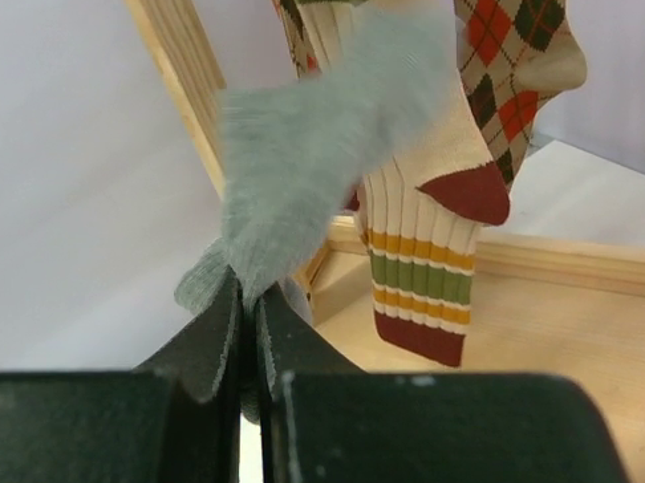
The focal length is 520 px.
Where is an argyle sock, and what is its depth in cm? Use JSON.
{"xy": [522, 59], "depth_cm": 34.4}
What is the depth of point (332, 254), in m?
0.626
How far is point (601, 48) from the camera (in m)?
0.553
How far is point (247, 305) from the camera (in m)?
0.114
